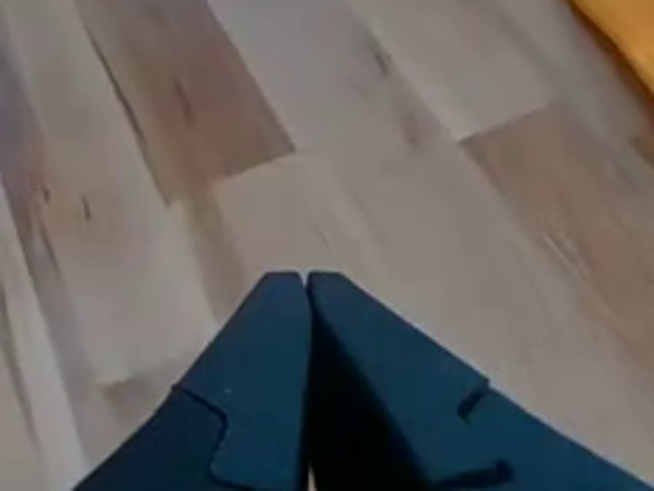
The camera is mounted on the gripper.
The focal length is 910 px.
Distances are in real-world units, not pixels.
**Question:** how far away is the point at (43, 458) from the point at (124, 464)
**Answer:** 177 millimeters.

**Question:** how far away is the point at (15, 49) from the point at (211, 478)
**Answer:** 283 millimeters.

**Question:** how far away is the point at (512, 385) from the point at (422, 363)
**Answer:** 160 millimeters.

**Question:** The point at (211, 478) is less than 30 millimeters from camera, true?
**Answer:** Nope.

**Question:** What distance separates the point at (43, 458) from the camera?
**Answer:** 226 millimeters.

**Question:** Camera-to-point at (15, 49) range?
**Answer:** 311 millimeters.

